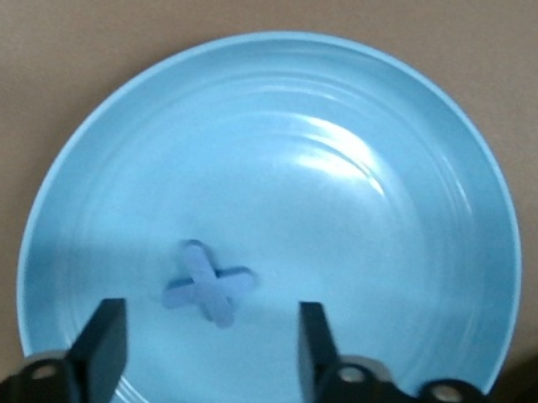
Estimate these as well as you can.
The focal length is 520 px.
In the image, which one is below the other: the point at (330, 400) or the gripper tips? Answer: The point at (330, 400)
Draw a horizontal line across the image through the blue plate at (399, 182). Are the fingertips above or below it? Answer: Below
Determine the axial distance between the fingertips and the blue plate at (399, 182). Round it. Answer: 2 in
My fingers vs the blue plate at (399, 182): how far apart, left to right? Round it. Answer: Right 3 in
